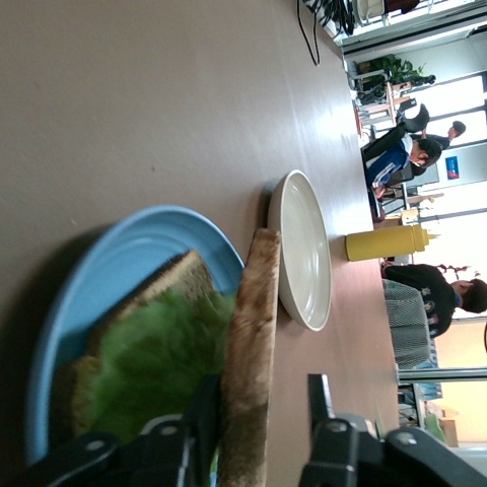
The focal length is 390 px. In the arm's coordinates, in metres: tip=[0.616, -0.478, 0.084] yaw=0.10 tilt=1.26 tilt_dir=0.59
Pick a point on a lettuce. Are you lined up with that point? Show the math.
Lettuce: at (155, 355)
Spot straight below the gripper: (163, 398)
Error right in the picture ≈ -0.005 m
Error up in the picture ≈ 0.019 m
Picture right, in the arm's axes = (cos(yaw), sin(yaw)) = (cos(0.10), sin(0.10)) = (0.995, 0.100)
Picture up, in the arm's axes = (-sin(yaw), cos(yaw)) = (-0.100, 0.995)
Move = error right × picture right + error up × picture up = -0.005 × (0.995, 0.100) + 0.019 × (-0.100, 0.995) = (-0.007, 0.018) m
New position = tip + move = (0.616, -0.478) + (-0.007, 0.018) = (0.609, -0.460) m
Length of the move = √((-0.007)² + 0.018²) = 0.019 m
Lined up (within 0.02 m)? 0.019 < 0.02, so yes
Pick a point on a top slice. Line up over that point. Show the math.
Top slice: at (252, 325)
Spot straight below the gripper: (163, 398)
Error right in the picture ≈ -0.026 m, ignoring height (the point only appears right of the landing spot because of the viewpoint)
Error up in the picture ≈ 0.025 m
Picture right, in the arm's axes = (cos(yaw), sin(yaw)) = (cos(0.10), sin(0.10)) = (0.995, 0.100)
Picture up, in the arm's axes = (-sin(yaw), cos(yaw)) = (-0.100, 0.995)
Move = error right × picture right + error up × picture up = -0.026 × (0.995, 0.100) + 0.025 × (-0.100, 0.995) = (-0.028, 0.022) m
New position = tip + move = (0.616, -0.478) + (-0.028, 0.022) = (0.588, -0.456) m
Length of the move = √((-0.028)² + 0.022²) = 0.036 m
Lined up already (within 0.02 m)? 0.036 ≥ 0.02, so no
